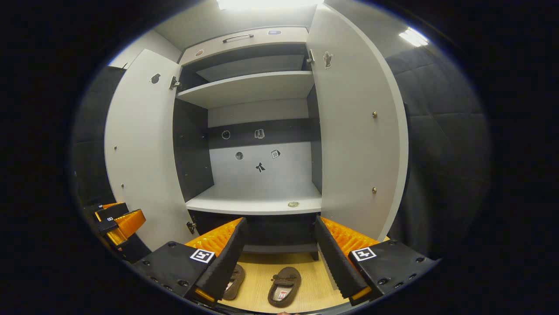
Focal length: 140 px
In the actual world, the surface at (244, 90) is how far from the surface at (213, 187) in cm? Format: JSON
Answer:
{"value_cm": 51.3}
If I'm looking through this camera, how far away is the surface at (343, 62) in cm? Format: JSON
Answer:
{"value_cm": 16.0}
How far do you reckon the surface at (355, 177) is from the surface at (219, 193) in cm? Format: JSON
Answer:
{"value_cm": 51.0}
